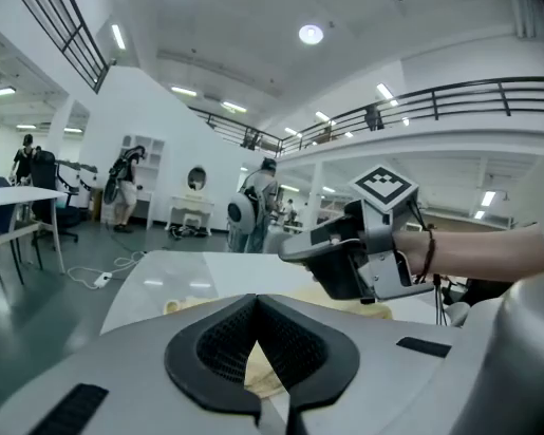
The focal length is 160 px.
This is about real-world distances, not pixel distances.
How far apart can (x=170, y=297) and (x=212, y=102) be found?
933.1 centimetres

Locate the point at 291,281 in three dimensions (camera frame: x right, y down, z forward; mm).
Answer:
(69, 222, 539)

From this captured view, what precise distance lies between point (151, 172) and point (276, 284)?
367.4 centimetres

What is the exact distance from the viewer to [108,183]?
186.5 centimetres

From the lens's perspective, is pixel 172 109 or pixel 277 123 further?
pixel 277 123

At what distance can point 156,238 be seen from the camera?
94.36 inches

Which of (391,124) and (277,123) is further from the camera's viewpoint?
(277,123)

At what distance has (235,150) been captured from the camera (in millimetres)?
3934

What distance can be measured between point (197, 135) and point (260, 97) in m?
4.992

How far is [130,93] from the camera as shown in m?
2.240

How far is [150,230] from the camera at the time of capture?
8.667 feet

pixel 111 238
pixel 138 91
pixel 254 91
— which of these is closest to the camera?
pixel 111 238

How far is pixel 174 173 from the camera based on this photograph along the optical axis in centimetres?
317.5

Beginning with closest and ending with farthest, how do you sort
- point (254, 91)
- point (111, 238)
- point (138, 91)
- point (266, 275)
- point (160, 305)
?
point (160, 305) → point (266, 275) → point (111, 238) → point (138, 91) → point (254, 91)

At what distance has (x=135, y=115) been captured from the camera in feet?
7.960

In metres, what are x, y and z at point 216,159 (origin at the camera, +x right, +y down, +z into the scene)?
(-1.367, -1.439, 3.679)

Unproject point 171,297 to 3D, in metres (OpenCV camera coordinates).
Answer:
(-0.218, 0.179, 0.291)

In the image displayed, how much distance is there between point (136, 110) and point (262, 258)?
424.5 cm

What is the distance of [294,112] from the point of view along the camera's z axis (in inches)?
225.52

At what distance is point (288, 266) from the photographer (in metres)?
0.675

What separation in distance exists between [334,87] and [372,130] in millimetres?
2157

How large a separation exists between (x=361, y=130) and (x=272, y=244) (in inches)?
167.13

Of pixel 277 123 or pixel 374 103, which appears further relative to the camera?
pixel 277 123
